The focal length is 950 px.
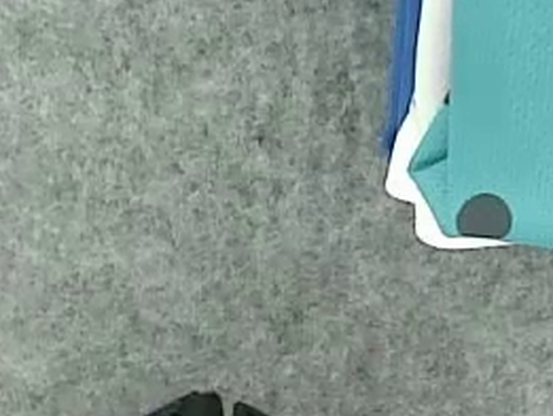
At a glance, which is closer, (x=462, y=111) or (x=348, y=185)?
(x=462, y=111)

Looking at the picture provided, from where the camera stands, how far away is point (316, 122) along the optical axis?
0.697 ft

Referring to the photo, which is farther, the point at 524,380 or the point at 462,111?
the point at 524,380

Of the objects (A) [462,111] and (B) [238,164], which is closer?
(A) [462,111]

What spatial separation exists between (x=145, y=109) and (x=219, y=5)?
1.10 inches

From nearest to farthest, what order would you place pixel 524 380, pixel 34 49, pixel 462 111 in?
1. pixel 462 111
2. pixel 34 49
3. pixel 524 380

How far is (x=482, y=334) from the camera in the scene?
9.04 inches

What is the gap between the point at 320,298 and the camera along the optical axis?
0.227 m

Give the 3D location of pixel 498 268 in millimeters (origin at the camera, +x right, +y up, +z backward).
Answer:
(52, -14, -224)

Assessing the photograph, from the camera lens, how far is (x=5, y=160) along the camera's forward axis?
215mm

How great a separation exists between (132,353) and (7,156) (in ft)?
0.180

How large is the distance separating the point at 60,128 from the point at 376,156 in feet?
0.230

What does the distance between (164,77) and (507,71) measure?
0.258 feet

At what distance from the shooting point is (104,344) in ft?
0.751

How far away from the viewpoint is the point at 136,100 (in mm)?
211

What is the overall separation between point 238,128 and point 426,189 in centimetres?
5.4

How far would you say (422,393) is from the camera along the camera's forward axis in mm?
235

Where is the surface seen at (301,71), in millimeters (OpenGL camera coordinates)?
(6, 29, -209)

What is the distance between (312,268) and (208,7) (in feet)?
0.209

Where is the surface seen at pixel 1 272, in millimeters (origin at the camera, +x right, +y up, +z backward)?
(-64, -15, -223)

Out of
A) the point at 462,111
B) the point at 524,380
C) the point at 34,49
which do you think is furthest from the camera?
the point at 524,380

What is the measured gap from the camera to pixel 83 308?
0.226 m

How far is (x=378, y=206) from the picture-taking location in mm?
219
